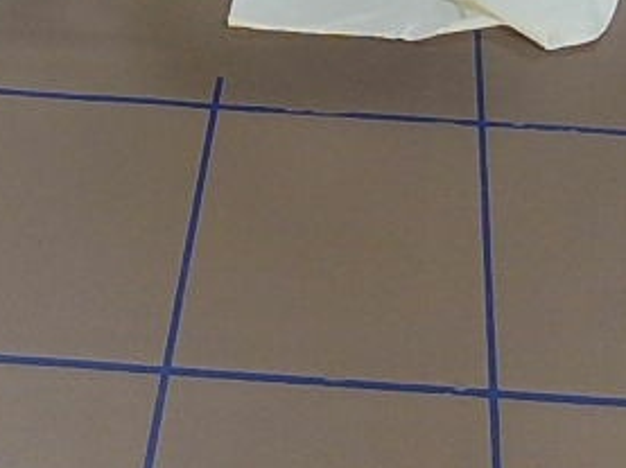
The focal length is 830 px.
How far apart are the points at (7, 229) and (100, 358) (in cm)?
23.8
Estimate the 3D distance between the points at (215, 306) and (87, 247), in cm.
19.7
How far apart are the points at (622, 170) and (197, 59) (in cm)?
65.7
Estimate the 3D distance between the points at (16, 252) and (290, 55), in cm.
49.5
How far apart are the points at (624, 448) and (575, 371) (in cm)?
10.1
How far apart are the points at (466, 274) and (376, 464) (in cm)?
27.1
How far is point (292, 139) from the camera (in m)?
1.222
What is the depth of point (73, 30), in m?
1.347
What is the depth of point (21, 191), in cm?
117.0
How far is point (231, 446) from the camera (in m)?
0.972
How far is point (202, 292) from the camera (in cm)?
108.5
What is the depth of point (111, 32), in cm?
134.1
